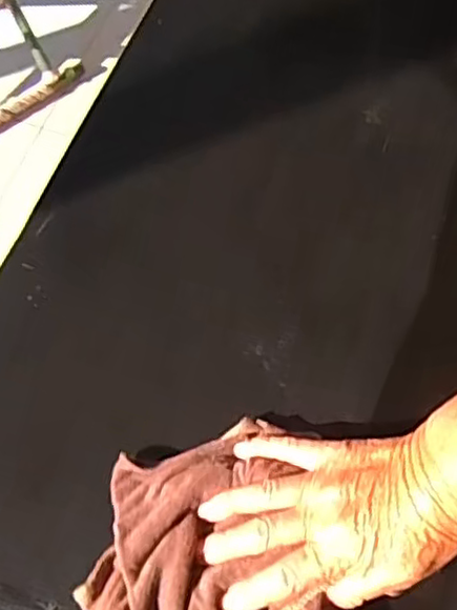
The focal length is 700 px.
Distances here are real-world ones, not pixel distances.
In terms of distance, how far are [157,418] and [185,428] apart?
0.022m

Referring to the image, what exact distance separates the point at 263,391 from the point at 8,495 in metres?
0.198

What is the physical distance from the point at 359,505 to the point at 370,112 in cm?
38.0

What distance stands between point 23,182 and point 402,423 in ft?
2.550

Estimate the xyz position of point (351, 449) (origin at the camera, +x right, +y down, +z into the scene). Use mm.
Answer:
(80, 96, 458)

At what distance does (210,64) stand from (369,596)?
0.517m

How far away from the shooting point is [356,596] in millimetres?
427

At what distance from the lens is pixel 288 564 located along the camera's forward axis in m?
0.424

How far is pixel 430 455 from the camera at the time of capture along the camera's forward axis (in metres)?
0.413

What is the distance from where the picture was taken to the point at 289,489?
1.488ft

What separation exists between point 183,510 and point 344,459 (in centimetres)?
11.0

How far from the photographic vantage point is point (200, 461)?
47.4cm

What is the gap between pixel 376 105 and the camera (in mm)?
663

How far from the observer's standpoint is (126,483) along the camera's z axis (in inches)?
18.64

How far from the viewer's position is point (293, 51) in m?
0.726

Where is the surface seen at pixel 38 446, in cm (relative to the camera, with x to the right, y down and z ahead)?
(-13.7, 10.3, 49.4)

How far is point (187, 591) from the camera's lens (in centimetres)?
42.4

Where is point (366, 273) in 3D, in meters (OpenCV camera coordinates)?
(0.110, -0.023, 0.576)
